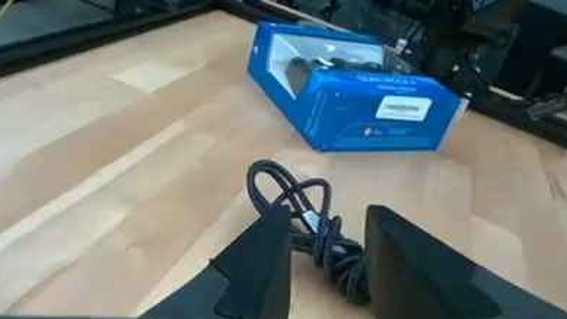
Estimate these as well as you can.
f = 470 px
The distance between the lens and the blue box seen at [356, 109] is 46.0 cm.
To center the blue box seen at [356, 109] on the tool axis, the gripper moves 6.1 cm right and 6.5 cm down.
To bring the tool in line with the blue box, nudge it right.
